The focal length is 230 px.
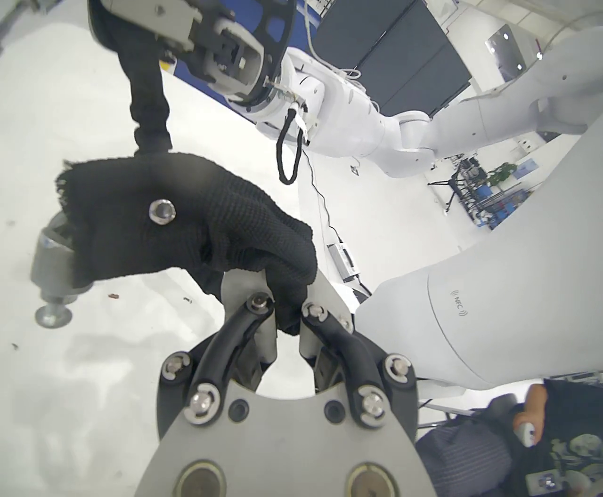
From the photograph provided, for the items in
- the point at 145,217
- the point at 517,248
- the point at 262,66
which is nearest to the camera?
the point at 145,217

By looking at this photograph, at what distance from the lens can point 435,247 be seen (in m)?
3.064

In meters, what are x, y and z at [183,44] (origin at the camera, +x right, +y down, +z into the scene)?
(-0.066, -0.130, 0.132)

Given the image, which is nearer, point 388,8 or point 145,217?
point 145,217

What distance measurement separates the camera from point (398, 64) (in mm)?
3167

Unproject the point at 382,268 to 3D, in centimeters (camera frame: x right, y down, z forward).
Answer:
(82.5, 13.9, 197.1)

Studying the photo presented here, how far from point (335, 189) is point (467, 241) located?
3.738 m

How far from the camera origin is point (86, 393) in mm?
198

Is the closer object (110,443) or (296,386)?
(110,443)

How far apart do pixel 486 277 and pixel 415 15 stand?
4.172m

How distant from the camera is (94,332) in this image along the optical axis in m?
0.224

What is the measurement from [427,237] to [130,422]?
3541 millimetres

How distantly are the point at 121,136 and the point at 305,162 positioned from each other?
1.818 m

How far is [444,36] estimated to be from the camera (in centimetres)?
280.2

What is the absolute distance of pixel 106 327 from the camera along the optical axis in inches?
9.16

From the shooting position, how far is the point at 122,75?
0.411 meters

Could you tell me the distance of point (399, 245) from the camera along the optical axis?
241.0 centimetres

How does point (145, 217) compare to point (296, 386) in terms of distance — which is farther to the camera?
point (296, 386)

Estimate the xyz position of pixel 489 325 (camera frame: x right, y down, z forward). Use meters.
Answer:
(0.267, 0.097, 0.284)

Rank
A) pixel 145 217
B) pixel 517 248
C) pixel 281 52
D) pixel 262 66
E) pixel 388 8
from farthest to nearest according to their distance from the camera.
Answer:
pixel 388 8 > pixel 517 248 > pixel 281 52 > pixel 262 66 > pixel 145 217

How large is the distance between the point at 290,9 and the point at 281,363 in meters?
0.408

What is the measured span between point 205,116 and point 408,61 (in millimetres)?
4095

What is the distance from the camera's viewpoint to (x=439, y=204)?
429.4 centimetres
